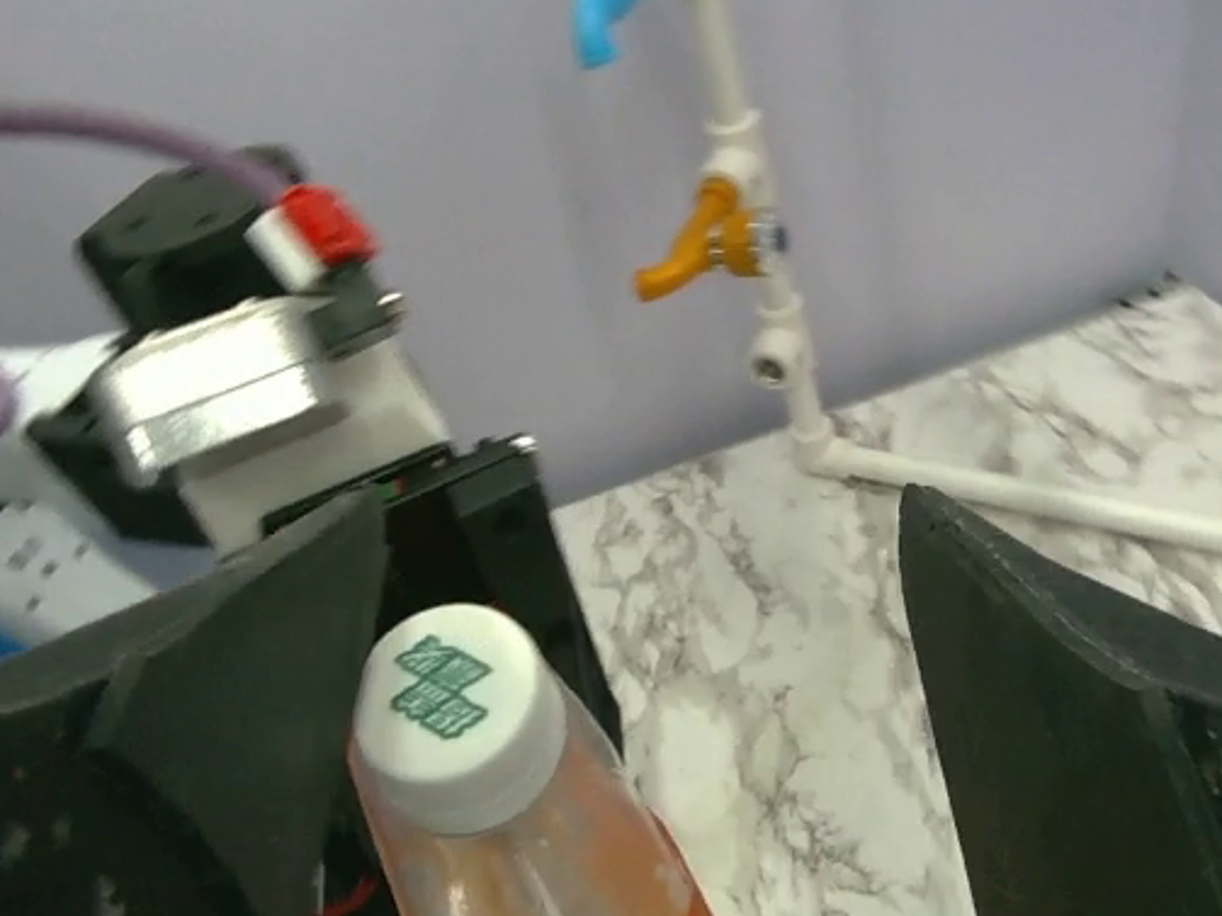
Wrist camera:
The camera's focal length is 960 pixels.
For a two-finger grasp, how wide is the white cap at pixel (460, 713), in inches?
1.2 inches.
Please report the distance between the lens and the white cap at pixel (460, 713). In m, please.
0.146 metres.
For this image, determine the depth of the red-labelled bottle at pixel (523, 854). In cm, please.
15.8 centimetres.
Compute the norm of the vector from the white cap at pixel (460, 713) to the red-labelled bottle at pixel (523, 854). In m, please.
0.031 metres.
